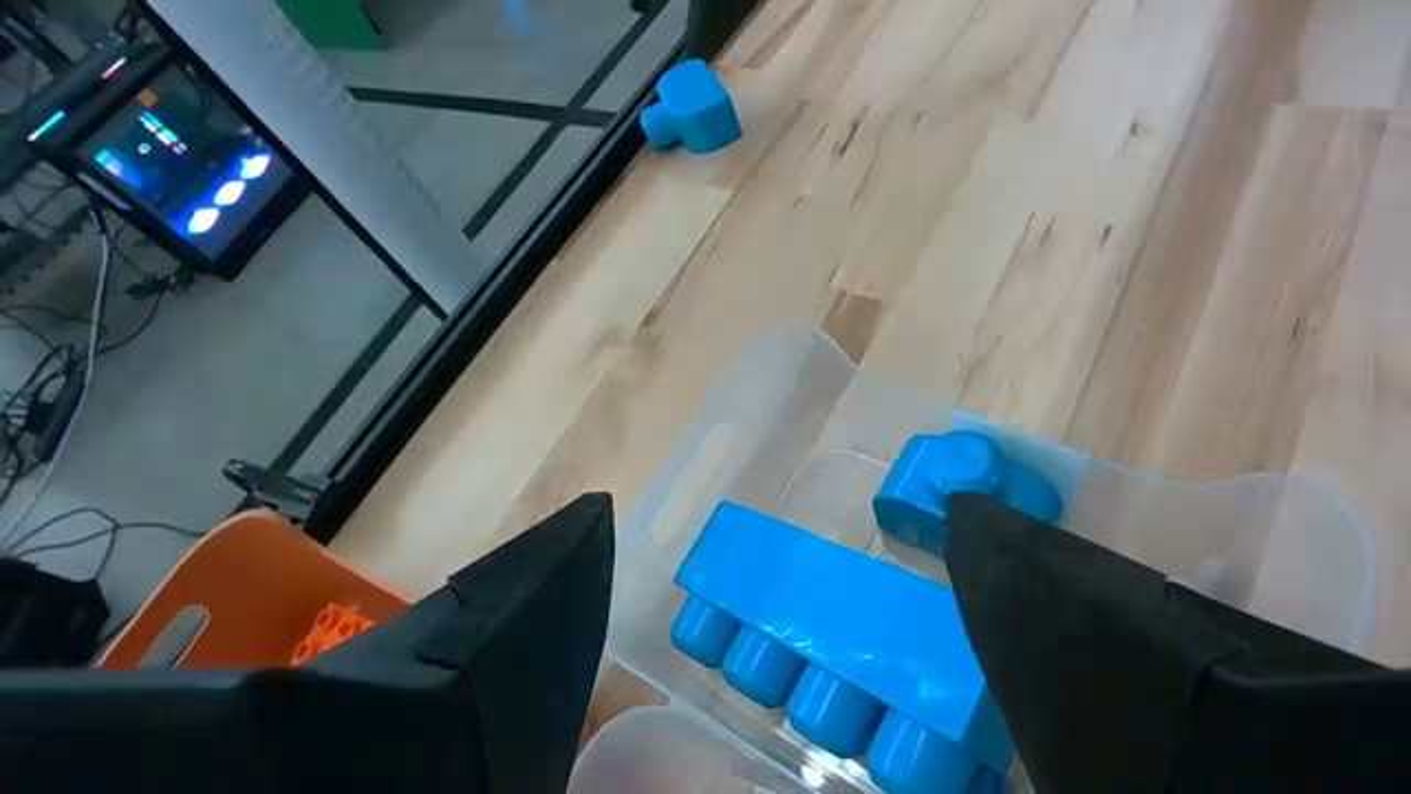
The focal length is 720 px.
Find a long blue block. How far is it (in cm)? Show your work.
Pixel: (830, 631)
Endpoints: (801, 731), (905, 572)
Span in pixels = √((905 - 801)² + (731 - 572)²) = 190 px
Real span ≈ 5.8 cm
Depth = focal length · real span / span in pixels = 720 · 5.8 / 190 = 22.0 cm
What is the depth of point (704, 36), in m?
0.535
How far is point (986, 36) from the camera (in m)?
0.457
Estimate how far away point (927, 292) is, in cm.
36.3
